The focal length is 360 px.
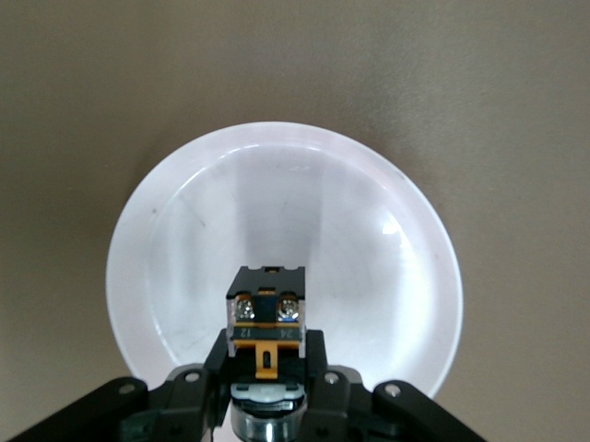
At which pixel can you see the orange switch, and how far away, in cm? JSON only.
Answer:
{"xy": [266, 319], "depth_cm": 12.5}

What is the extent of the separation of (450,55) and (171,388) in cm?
18.1

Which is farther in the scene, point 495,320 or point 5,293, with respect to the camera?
point 5,293

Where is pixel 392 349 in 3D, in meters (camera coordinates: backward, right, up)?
(-0.189, 0.051, -0.068)

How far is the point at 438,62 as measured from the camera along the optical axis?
168mm

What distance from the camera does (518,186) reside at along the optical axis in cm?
17.3

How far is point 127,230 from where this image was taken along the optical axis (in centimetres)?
19.4

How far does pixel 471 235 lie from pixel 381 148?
6.4 centimetres

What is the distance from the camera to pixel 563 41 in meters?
0.16

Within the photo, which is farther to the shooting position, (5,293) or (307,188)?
(5,293)

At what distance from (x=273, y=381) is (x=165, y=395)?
1.40 inches

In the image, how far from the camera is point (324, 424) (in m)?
0.09

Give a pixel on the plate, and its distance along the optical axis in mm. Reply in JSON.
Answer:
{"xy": [276, 194], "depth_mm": 182}

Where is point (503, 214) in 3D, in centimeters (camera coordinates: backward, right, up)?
(-17.7, 10.3, 0.4)

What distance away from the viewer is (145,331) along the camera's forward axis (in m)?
0.20

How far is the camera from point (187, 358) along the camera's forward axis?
20.7cm

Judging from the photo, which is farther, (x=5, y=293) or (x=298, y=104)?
(x=5, y=293)

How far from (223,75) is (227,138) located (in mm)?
35

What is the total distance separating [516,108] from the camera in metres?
0.17
